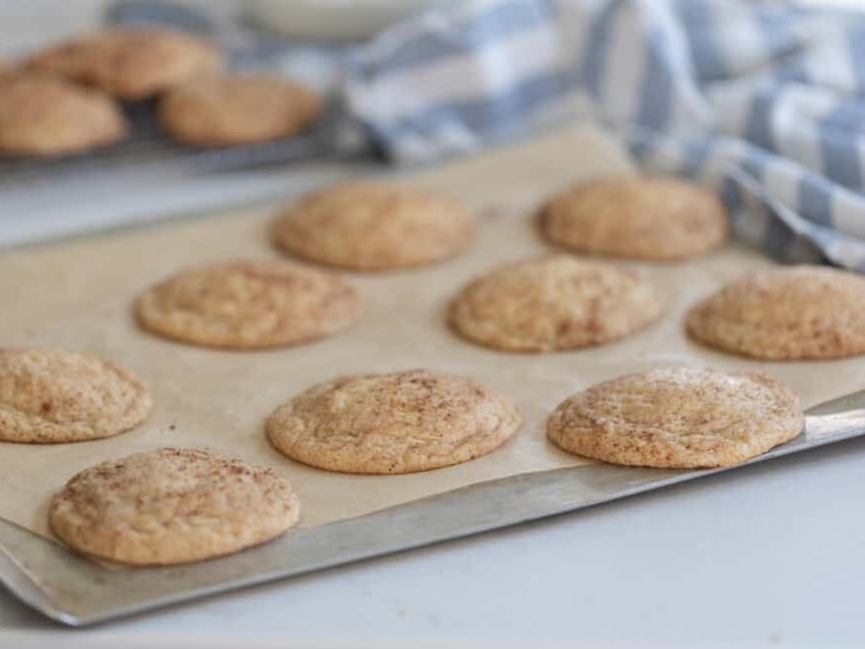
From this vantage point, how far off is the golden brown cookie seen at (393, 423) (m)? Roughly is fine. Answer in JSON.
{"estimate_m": 0.64}
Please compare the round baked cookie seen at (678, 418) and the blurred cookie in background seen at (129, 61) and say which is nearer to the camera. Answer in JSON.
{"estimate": "round baked cookie"}
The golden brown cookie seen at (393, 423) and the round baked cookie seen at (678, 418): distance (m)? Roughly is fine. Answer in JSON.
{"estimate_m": 0.08}
